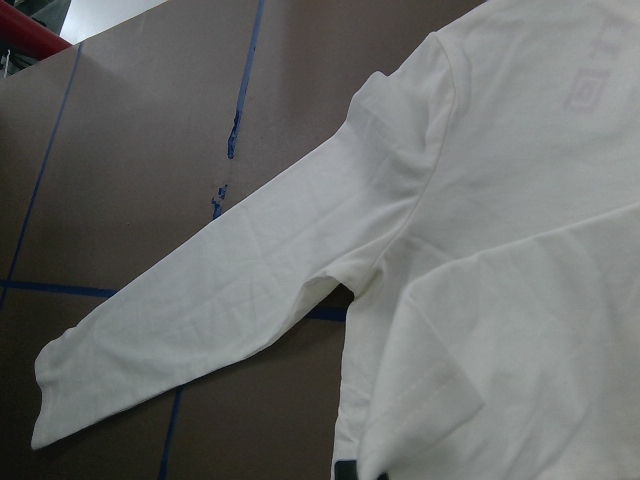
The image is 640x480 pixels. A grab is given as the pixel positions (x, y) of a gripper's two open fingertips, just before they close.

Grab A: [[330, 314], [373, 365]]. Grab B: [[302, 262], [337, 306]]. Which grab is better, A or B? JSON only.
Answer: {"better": "B", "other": "misses"}

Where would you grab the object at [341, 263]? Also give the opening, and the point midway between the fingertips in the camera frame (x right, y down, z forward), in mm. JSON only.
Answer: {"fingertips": [[312, 264], [327, 303]], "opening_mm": 35, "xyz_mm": [-1, 34, 352]}

